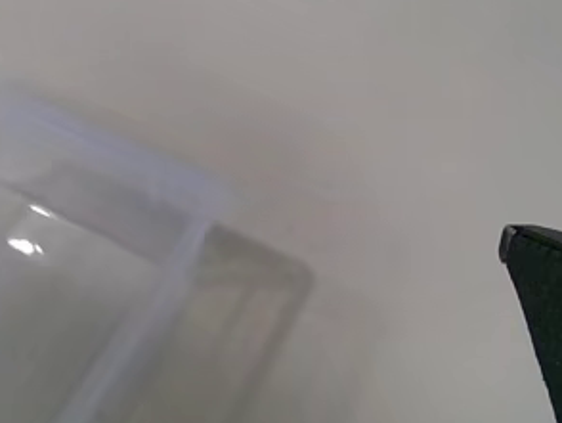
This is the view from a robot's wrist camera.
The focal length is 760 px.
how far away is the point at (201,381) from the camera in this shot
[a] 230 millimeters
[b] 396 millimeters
[a] 230 millimeters
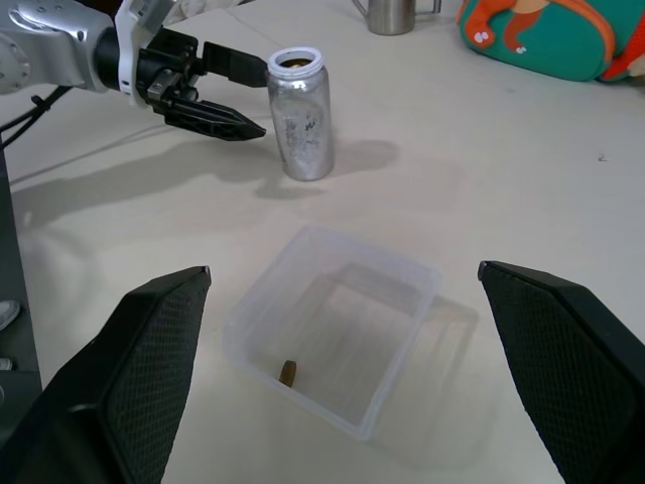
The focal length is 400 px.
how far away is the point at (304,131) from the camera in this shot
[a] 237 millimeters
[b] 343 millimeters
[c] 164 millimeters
[b] 343 millimeters
